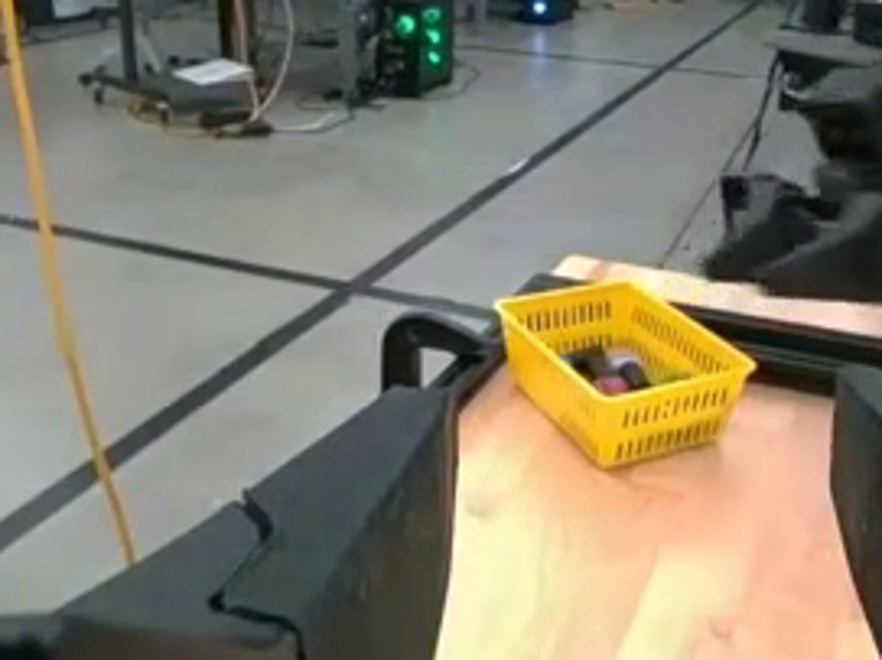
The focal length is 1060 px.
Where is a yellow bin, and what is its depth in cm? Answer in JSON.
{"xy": [659, 421], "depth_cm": 63.0}
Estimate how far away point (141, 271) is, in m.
3.053
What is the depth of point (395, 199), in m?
3.670
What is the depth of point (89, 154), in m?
4.040
